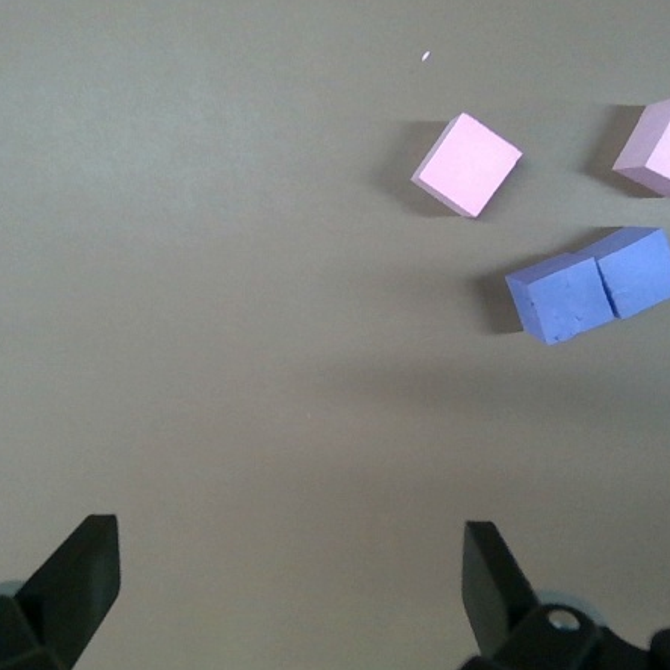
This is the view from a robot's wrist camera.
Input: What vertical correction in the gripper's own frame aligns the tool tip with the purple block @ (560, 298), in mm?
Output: Up 58 mm
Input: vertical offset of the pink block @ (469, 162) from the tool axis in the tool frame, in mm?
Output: Up 170 mm
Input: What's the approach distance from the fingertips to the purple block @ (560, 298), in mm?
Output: 345 mm
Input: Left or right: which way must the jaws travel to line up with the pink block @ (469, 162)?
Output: Right
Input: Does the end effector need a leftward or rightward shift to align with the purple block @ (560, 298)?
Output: Right
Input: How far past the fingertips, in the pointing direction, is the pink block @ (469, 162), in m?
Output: 0.331 m
